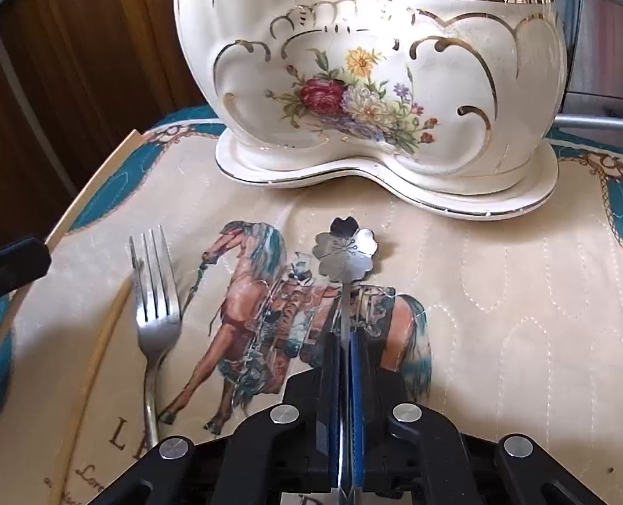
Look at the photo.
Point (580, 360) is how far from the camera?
Approx. 100 millimetres
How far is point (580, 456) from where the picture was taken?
Approx. 78 millimetres
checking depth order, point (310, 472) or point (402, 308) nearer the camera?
Point (310, 472)
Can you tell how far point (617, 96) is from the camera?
Approx. 381 millimetres
